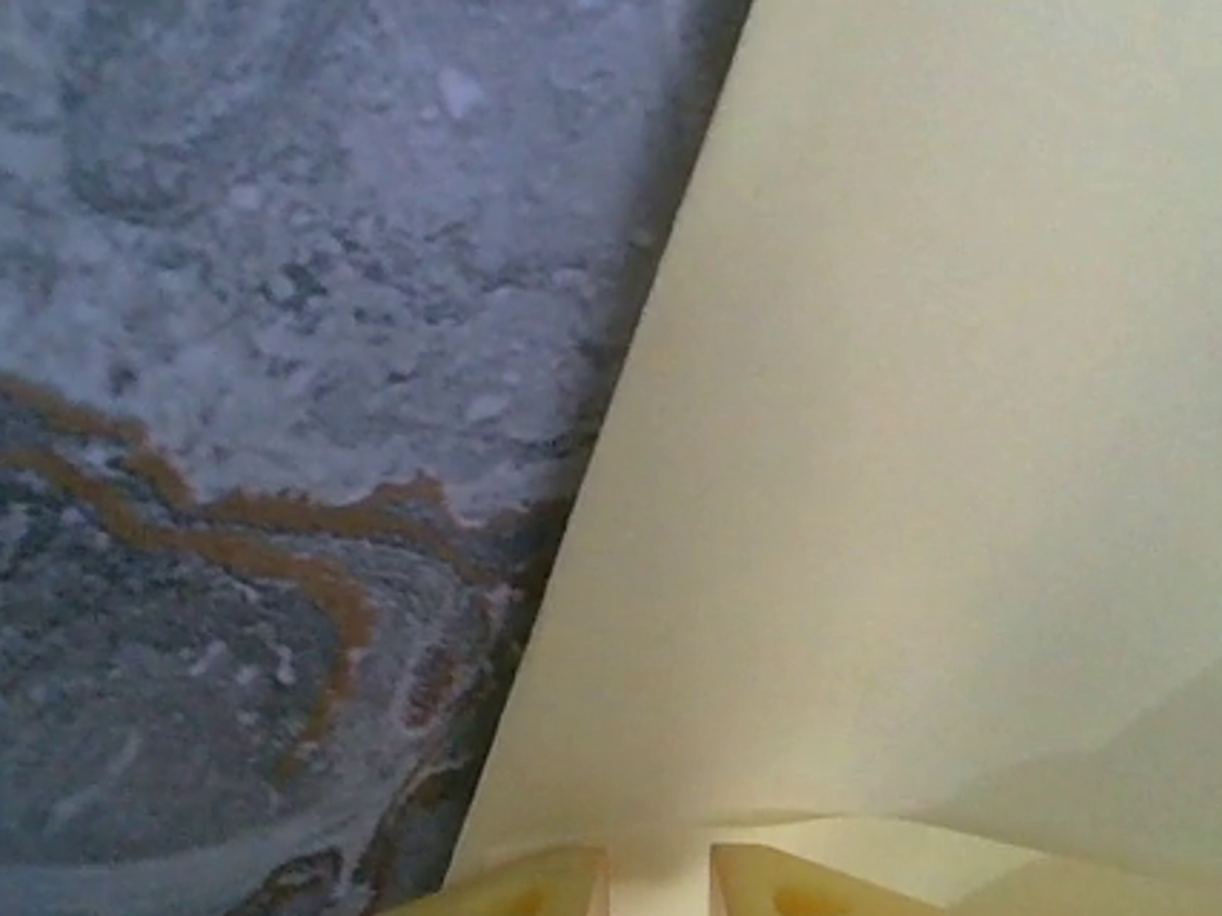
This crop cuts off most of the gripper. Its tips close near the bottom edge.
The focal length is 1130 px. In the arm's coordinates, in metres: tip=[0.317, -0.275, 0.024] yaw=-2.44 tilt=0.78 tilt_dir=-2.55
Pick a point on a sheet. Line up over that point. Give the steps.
Sheet: at (997, 427)
Where the gripper would land: (629, 887)
Error right in the image ≈ 0.043 m
Error up in the image ≈ 0.029 m
Image right, in the arm's axes = (cos(yaw), sin(yaw)) = (cos(-2.44), sin(-2.44)) = (-0.764, -0.645)
Image up, in the arm's axes = (-sin(yaw), cos(yaw)) = (0.645, -0.764)
Move = error right * image right + error up * image up = 0.043 * (-0.764, -0.645) + 0.029 * (0.645, -0.764) = (-0.014, -0.050) m
Target = tip + move = (0.317, -0.275) + (-0.014, -0.050) = (0.303, -0.325) m
Distance to move = sqrt((-0.014)^2 + (-0.050)^2) = 0.052 m
Lined up before the move (within 0.02 m)? 0.052 >= 0.02, so no
